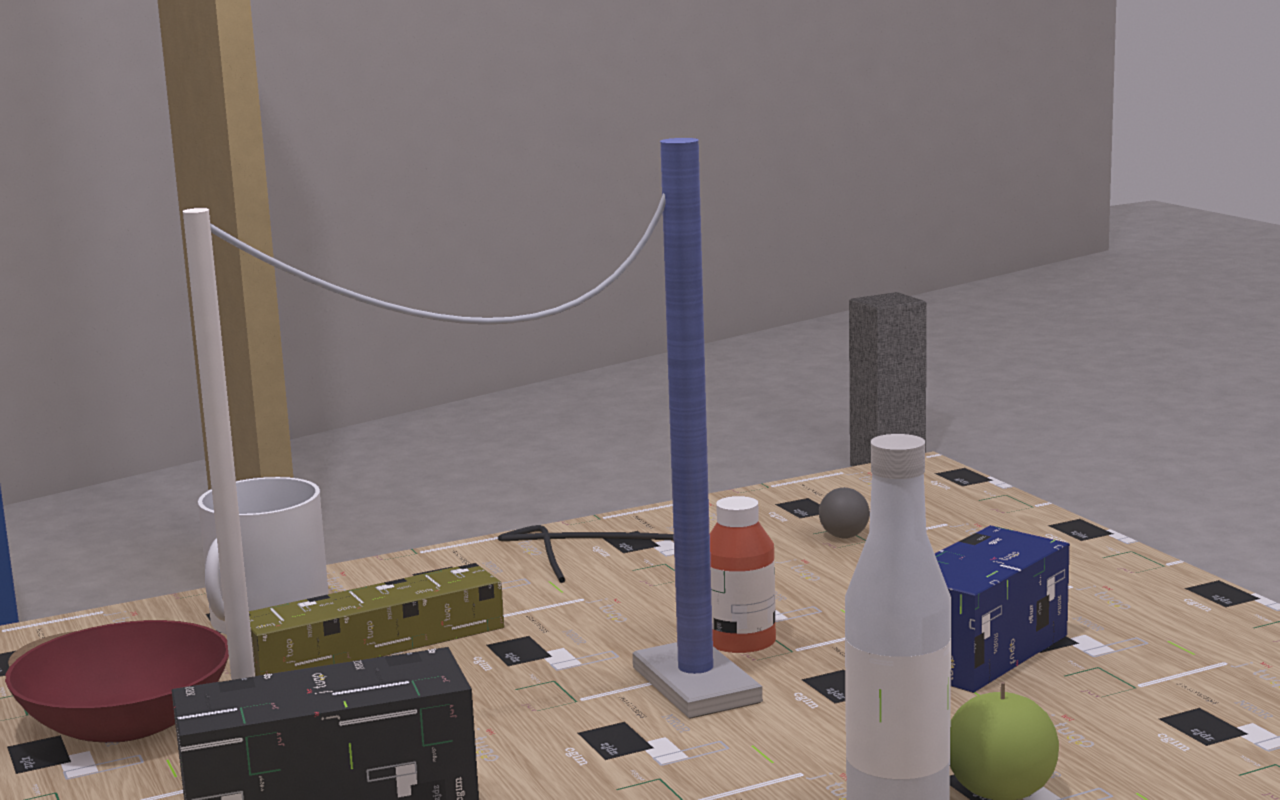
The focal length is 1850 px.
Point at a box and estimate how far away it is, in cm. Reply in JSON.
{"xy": [1003, 601], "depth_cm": 126.1}
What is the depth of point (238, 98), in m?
3.080
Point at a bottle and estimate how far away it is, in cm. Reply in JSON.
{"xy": [897, 641], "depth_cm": 102.8}
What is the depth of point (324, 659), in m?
1.326
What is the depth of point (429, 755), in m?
1.060
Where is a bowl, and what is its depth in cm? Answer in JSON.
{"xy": [115, 677], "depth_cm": 129.9}
